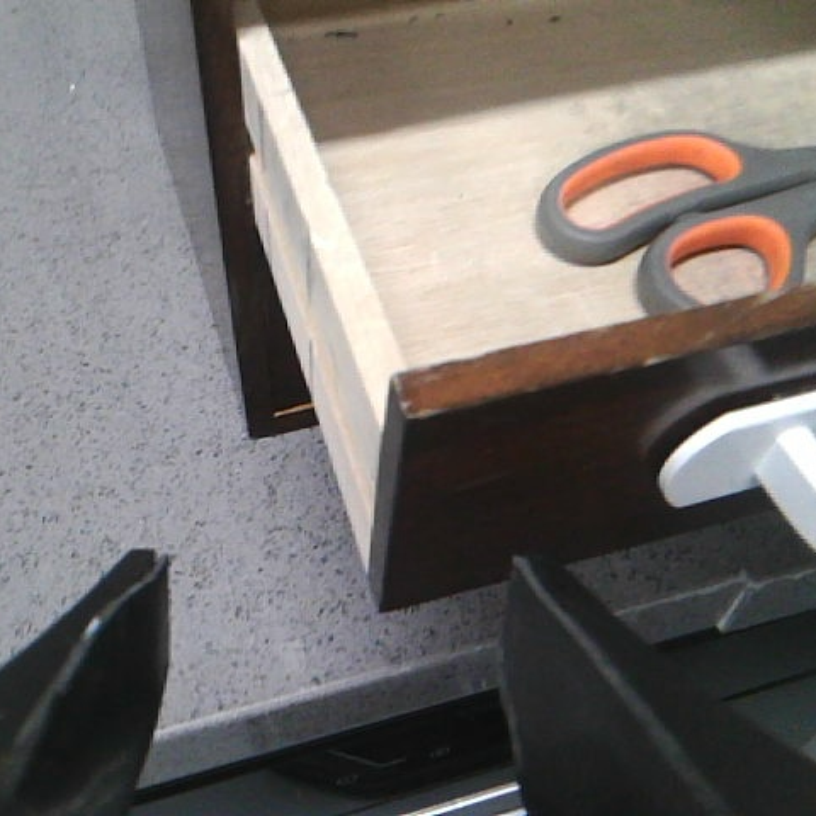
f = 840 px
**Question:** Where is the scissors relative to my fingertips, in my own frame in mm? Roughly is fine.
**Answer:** right 135, up 30, forward 164

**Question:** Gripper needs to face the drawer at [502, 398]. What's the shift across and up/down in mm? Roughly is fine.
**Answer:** right 27, up 20

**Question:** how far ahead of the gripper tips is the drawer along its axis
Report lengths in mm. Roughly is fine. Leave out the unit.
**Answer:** 28

